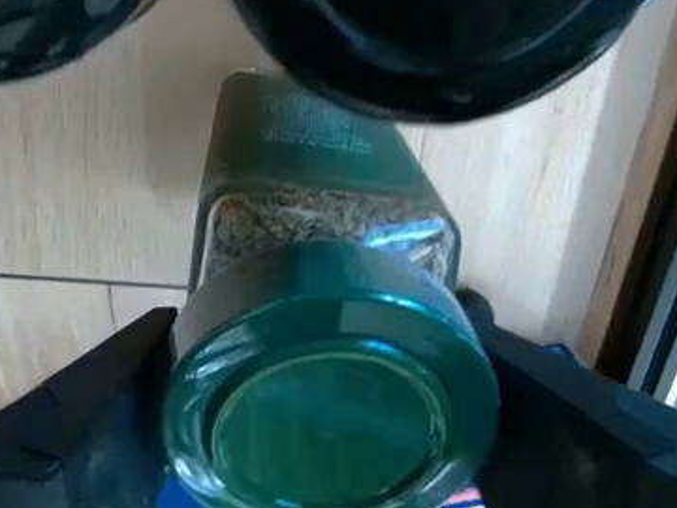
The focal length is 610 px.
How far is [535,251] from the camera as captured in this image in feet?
0.835

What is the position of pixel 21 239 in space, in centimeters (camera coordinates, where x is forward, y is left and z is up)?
(22.3, 12.4, 0.5)

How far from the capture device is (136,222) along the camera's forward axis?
226 mm

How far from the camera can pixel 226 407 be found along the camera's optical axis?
7.3cm

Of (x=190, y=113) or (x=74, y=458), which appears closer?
(x=74, y=458)

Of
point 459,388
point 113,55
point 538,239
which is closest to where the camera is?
point 459,388

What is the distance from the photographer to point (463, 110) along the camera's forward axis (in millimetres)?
63

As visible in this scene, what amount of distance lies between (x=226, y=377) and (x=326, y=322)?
0.54 inches

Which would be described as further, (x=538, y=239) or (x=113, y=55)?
(x=538, y=239)

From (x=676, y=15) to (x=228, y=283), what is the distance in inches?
7.92

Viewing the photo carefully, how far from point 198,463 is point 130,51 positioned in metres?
0.159

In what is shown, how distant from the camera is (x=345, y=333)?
72 millimetres

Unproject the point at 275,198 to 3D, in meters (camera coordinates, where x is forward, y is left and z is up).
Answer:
(0.093, 0.010, 0.009)

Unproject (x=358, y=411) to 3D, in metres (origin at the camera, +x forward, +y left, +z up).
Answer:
(0.077, -0.002, -0.019)

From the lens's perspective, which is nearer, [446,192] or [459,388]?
[459,388]

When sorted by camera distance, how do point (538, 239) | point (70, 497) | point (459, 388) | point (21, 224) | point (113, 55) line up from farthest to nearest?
point (538, 239) → point (21, 224) → point (113, 55) → point (459, 388) → point (70, 497)

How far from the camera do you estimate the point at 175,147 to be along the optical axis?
8.38 inches

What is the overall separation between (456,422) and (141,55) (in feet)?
0.543

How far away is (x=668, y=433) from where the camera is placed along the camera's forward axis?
69 mm

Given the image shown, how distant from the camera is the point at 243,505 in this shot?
81mm

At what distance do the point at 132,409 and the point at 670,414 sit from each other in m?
0.062

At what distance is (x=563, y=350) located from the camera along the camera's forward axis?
27.9 cm
